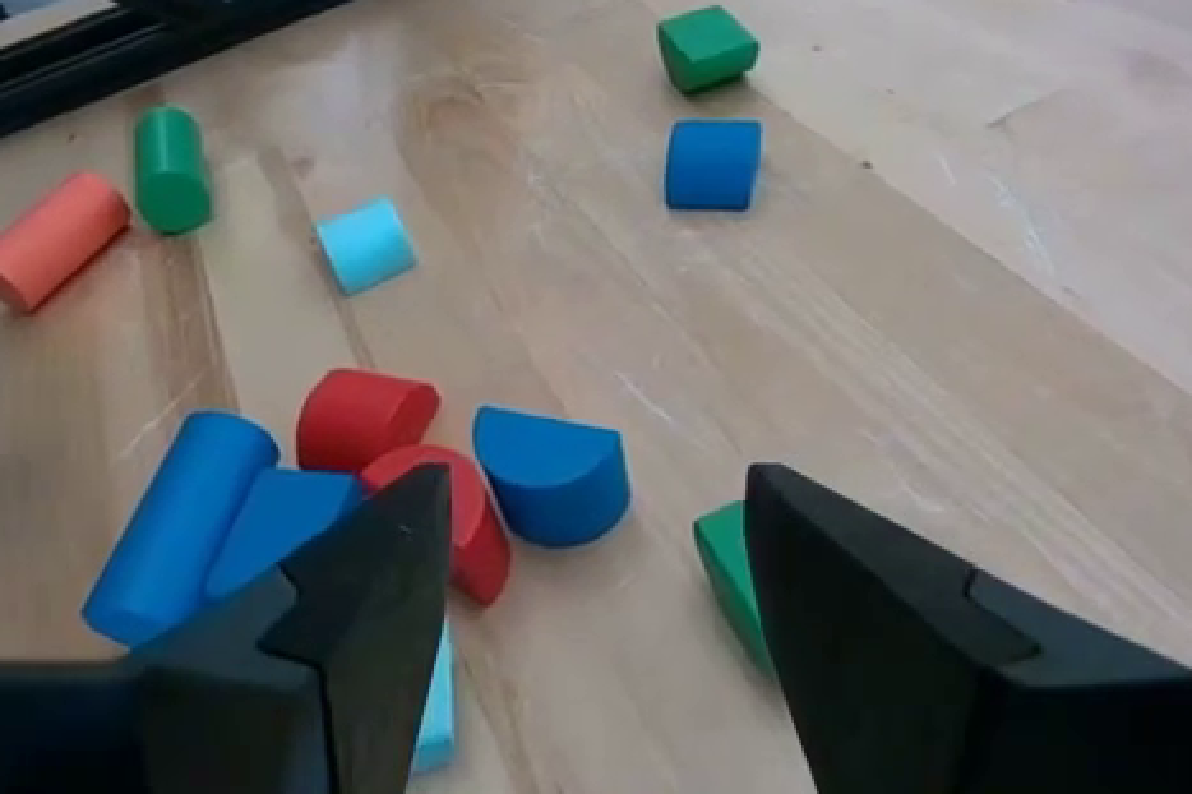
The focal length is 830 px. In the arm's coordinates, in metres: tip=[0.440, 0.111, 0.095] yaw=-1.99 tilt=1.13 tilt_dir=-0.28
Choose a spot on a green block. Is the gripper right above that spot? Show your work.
Green block: pixel (726, 575)
Spot straight below the gripper: (694, 743)
Error right in the image ~ 0.013 m
Error up in the image ~ 0.029 m
Image right, in the arm's axes = (cos(yaw), sin(yaw)) = (cos(-1.99), sin(-1.99)) = (-0.407, -0.913)
Image up, in the arm's axes = (-sin(yaw), cos(yaw)) = (0.913, -0.407)
Move = error right * image right + error up * image up = 0.013 * (-0.407, -0.913) + 0.029 * (0.913, -0.407) = (0.021, -0.024) m
Goal = tip + move = (0.440, 0.111) + (0.021, -0.024) = (0.461, 0.087) m
Distance to move = sqrt(0.021**2 + (-0.024)**2) = 0.032 m
Lined up (within 0.02 m)? 0.032 >= 0.02, so no
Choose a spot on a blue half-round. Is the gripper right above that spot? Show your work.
Blue half-round: pixel (555, 473)
Spot straight below the gripper: (694, 743)
Error right in the image ~ -0.022 m
Error up in the image ~ 0.055 m
Image right, in the arm's axes = (cos(yaw), sin(yaw)) = (cos(-1.99), sin(-1.99)) = (-0.407, -0.913)
Image up, in the arm's axes = (-sin(yaw), cos(yaw)) = (0.913, -0.407)
Move = error right * image right + error up * image up = -0.022 * (-0.407, -0.913) + 0.055 * (0.913, -0.407) = (0.059, -0.002) m
Goal = tip + move = (0.440, 0.111) + (0.059, -0.002) = (0.499, 0.109) m
Distance to move = sqrt(0.059**2 + (-0.002)**2) = 0.059 m
Lined up (within 0.02 m)? 0.059 >= 0.02, so no
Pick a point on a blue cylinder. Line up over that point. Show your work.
Blue cylinder: pixel (179, 522)
Spot straight below the gripper: (694, 743)
Error right in the image ~ -0.123 m
Error up in the image ~ 0.054 m
Image right, in the arm's axes = (cos(yaw), sin(yaw)) = (cos(-1.99), sin(-1.99)) = (-0.407, -0.913)
Image up, in the arm's axes = (-sin(yaw), cos(yaw)) = (0.913, -0.407)
Move = error right * image right + error up * image up = -0.123 * (-0.407, -0.913) + 0.054 * (0.913, -0.407) = (0.099, 0.090) m
Goal = tip + move = (0.440, 0.111) + (0.099, 0.090) = (0.539, 0.201) m
Distance to move = sqrt(0.099**2 + 0.090**2) = 0.134 m
Lined up before the move (within 0.02 m)? 0.134 >= 0.02, so no
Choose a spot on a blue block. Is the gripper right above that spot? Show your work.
Blue block: pixel (713, 159)
Spot straight below the gripper: (694, 743)
Error right in the image ~ 0.034 m
Error up in the image ~ 0.186 m
Image right, in the arm's axes = (cos(yaw), sin(yaw)) = (cos(-1.99), sin(-1.99)) = (-0.407, -0.913)
Image up, in the arm's axes = (-sin(yaw), cos(yaw)) = (0.913, -0.407)
Move = error right * image right + error up * image up = 0.034 * (-0.407, -0.913) + 0.186 * (0.913, -0.407) = (0.156, -0.107) m
Goal = tip + move = (0.440, 0.111) + (0.156, -0.107) = (0.596, 0.004) m
Distance to move = sqrt(0.156**2 + (-0.107)**2) = 0.189 m
Lined up (within 0.02 m)? 0.189 >= 0.02, so no
